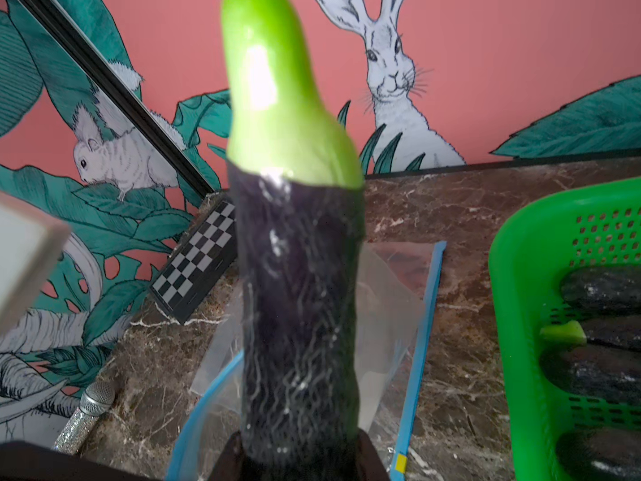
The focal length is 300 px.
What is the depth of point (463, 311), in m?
0.339
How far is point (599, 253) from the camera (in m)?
0.264
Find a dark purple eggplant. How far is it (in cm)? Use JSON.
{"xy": [615, 374], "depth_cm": 22.4}
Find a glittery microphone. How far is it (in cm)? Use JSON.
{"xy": [98, 397], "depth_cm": 51.6}
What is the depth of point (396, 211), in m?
0.455
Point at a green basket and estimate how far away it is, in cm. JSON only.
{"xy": [585, 218], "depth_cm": 24.7}
